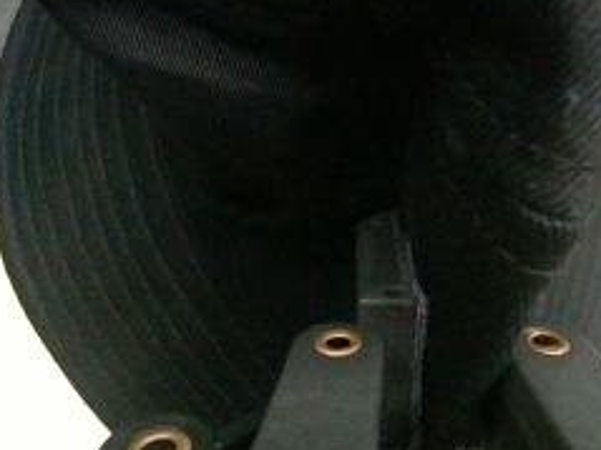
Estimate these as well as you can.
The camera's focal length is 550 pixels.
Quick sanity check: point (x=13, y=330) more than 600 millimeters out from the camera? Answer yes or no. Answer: No.
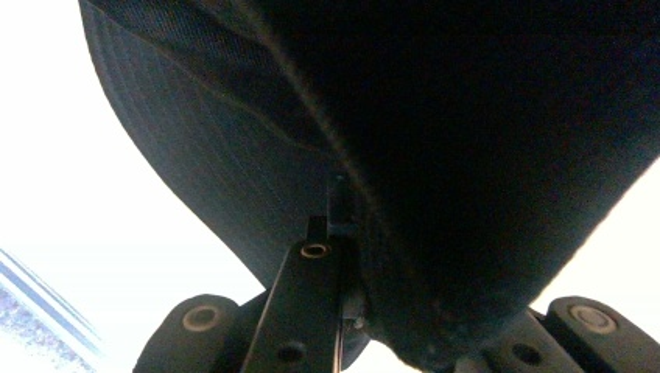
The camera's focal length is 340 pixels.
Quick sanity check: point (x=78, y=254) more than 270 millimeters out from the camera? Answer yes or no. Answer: No.
